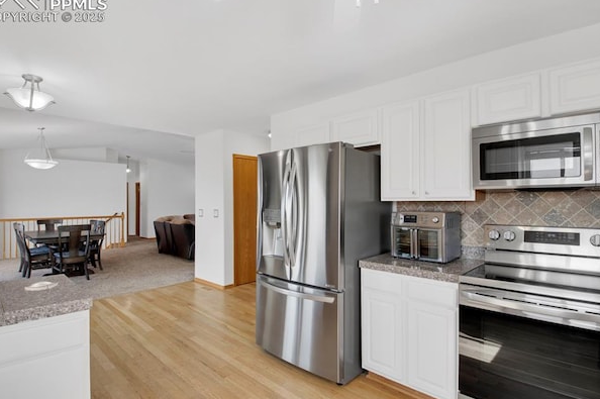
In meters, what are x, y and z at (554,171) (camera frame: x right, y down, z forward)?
(1.52, -0.17, 1.82)

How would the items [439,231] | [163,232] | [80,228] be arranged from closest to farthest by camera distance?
[439,231], [80,228], [163,232]

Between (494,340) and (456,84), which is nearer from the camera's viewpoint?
(494,340)

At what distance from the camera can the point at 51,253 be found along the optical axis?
546 cm

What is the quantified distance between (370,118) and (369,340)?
1852 mm

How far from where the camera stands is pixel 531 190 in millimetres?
2152

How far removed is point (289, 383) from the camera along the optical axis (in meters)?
2.36

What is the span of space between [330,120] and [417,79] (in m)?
0.86

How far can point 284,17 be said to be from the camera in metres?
1.91

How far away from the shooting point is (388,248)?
2810mm

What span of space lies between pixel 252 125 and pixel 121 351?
3.20 metres

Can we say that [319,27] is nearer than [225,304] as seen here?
Yes

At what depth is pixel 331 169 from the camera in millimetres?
2364

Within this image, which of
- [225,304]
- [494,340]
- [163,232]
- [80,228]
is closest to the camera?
[494,340]

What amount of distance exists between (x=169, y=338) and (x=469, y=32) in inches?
145

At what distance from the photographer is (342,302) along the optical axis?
2323 millimetres

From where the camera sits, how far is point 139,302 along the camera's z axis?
423 centimetres

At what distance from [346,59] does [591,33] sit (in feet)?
5.16

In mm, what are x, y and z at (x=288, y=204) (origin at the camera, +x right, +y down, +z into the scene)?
(-97, 44, 2613)

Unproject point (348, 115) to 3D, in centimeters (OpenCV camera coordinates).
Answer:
(46, -79, 290)

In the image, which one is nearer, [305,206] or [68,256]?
[305,206]

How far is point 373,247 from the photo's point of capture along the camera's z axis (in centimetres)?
263

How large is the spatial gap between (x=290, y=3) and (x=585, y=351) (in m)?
2.39
